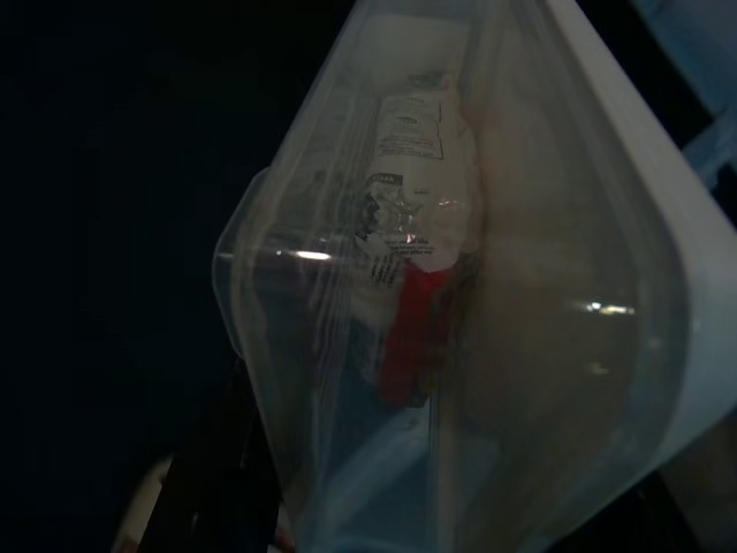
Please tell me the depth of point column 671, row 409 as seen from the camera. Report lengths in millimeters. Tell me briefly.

The estimated depth of point column 671, row 409 from the camera is 87 millimeters.

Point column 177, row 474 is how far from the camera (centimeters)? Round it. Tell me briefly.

Point column 177, row 474 is at a depth of 7 centimeters.

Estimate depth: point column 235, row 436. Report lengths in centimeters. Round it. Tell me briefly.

Along the camera's viewing axis, point column 235, row 436 is 7 centimeters out.

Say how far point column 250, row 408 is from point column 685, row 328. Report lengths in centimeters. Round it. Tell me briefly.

Straight-line distance, point column 250, row 408 to point column 685, row 328: 8 centimeters.

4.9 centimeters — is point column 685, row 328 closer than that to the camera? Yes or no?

No.

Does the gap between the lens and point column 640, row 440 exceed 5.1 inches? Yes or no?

No.

